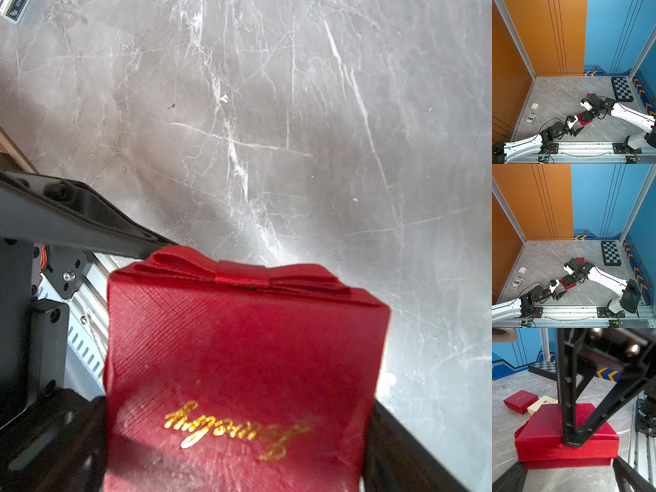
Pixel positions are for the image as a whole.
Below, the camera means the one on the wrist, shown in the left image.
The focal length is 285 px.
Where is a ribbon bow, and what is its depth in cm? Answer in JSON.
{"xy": [231, 272], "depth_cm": 8.9}
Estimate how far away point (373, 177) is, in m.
0.208
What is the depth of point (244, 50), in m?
0.238
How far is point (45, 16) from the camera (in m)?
0.326
